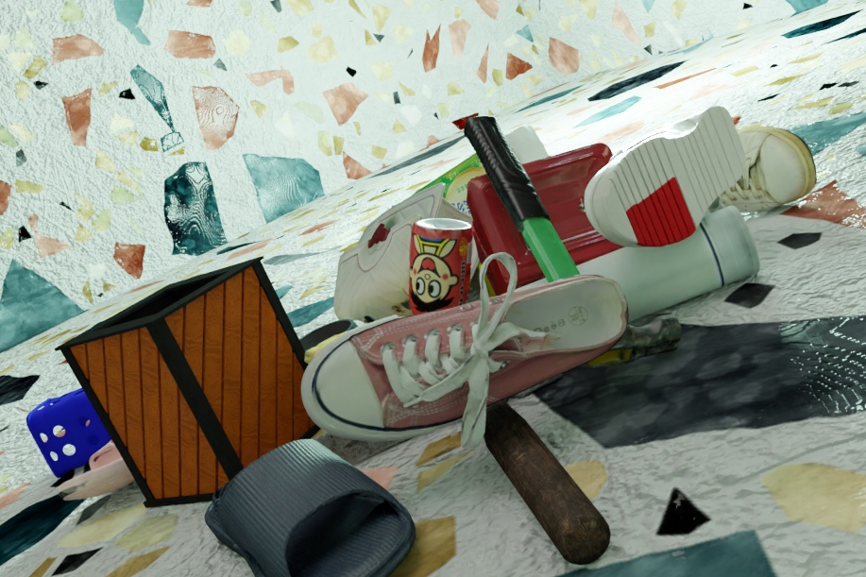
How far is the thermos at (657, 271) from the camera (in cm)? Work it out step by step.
Edges: (580, 273), (738, 211)
True span across the line of sight ≈ 15.3 cm
Apparent span = √((738 − 580)² + (273 − 211)²) = 170 px
Focal length ≈ 870 px
Depth = focal length × true span ÷ apparent span = 870 × 15.3 ÷ 170 = 78.3 cm
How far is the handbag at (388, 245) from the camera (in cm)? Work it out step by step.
Edges: (441, 184), (350, 320)
True span across the line of sight ≈ 19.2 cm
Apparent span = √((441 − 350)² + (320 − 184)²) = 164 px
Depth = focal length × true span ÷ apparent span = 870 × 19.2 ÷ 164 = 101.9 cm
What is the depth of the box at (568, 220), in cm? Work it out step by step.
Edges: (466, 195), (611, 155)
True span across the line of sight ≈ 15.3 cm
Apparent span = √((611 − 466)² + (195 − 155)²) = 150 px
Depth = focal length × true span ÷ apparent span = 870 × 15.3 ÷ 150 = 88.7 cm
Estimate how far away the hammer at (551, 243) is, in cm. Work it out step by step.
Edges: (457, 123), (663, 351)
True span across the line of sight ≈ 27.2 cm
Apparent span = √((663 − 457)² + (351 − 123)²) = 307 px
Depth = focal length × true span ÷ apparent span = 870 × 27.2 ÷ 307 = 77.1 cm
